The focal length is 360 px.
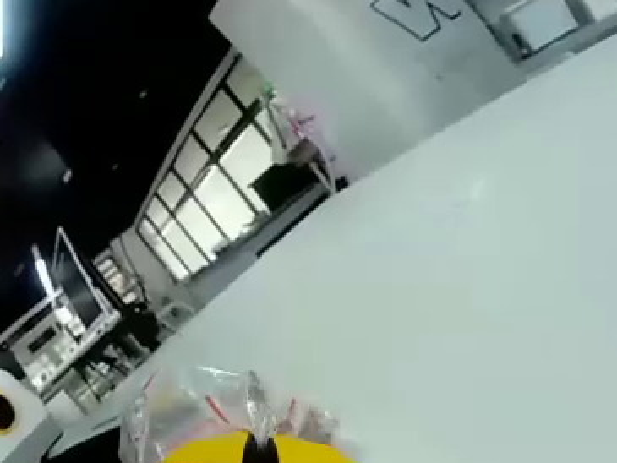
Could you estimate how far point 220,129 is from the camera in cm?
407.0

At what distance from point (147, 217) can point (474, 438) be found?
19.447ft

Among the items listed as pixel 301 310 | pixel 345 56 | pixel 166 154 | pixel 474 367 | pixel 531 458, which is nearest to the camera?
pixel 531 458

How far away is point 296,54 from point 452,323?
9.043ft

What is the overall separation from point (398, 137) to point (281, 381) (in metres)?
2.478

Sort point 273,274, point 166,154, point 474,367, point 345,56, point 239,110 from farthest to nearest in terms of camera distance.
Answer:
point 166,154, point 239,110, point 345,56, point 273,274, point 474,367

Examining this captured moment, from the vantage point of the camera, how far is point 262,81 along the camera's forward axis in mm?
3418

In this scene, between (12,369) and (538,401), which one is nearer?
(538,401)

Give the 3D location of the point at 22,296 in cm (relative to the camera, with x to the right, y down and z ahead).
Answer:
(-437.1, 90.8, 414.7)

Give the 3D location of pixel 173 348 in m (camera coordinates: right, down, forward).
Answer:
(-0.300, 0.263, 0.728)

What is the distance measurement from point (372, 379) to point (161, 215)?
220.52 inches

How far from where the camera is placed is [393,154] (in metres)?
2.597

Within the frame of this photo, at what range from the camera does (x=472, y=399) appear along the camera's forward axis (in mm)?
132

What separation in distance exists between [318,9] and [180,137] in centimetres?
276.1

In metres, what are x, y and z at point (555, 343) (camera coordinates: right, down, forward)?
(0.110, 0.044, 0.123)

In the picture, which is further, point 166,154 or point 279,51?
point 166,154

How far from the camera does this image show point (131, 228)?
17.781 ft

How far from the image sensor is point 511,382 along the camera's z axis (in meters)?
0.124

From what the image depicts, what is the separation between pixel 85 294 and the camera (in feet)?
2.395

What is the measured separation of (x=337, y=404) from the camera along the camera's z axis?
19.4 centimetres

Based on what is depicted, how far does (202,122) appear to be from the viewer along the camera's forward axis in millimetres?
4145

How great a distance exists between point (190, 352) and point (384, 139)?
7.593ft

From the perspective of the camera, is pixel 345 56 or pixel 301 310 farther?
pixel 345 56
